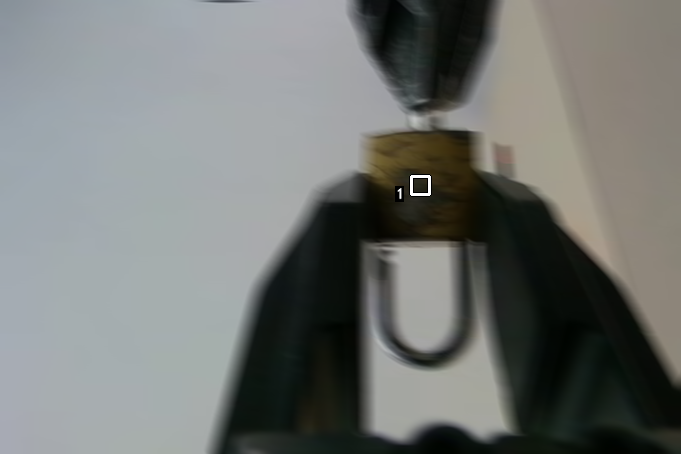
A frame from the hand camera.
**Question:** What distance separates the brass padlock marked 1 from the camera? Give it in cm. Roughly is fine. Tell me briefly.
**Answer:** Approximately 9 centimetres.

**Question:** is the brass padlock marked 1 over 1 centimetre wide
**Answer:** Yes.

